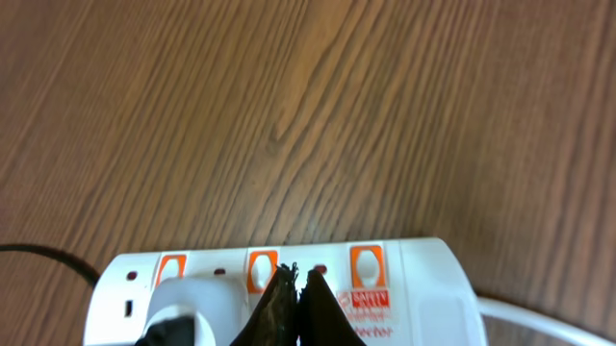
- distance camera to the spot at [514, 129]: 18.0 cm
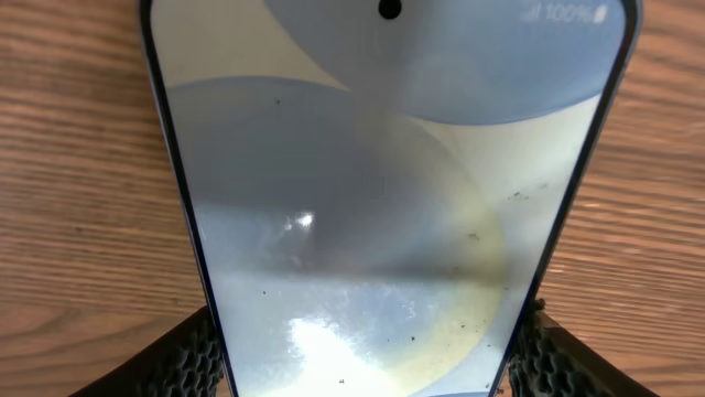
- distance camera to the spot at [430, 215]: 7.3 cm
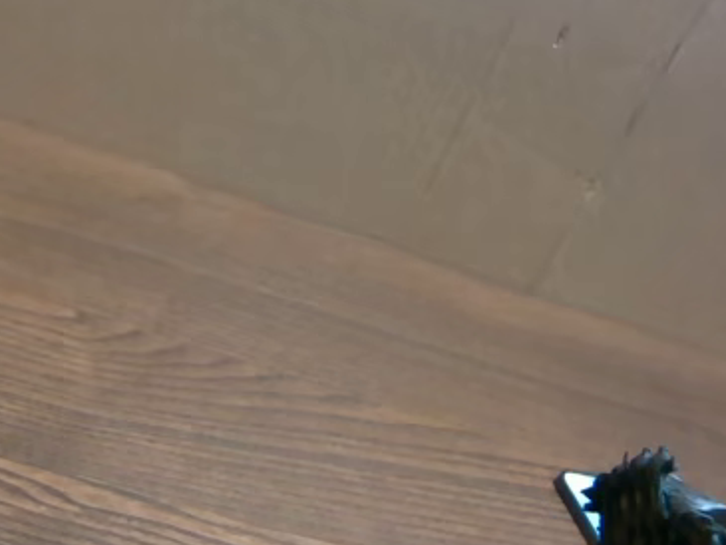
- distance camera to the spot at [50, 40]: 53.1 cm
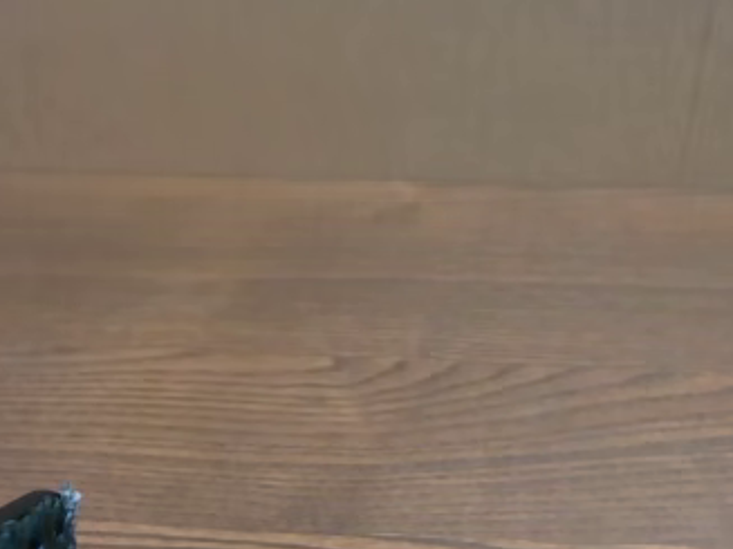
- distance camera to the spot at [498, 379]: 39.0 cm
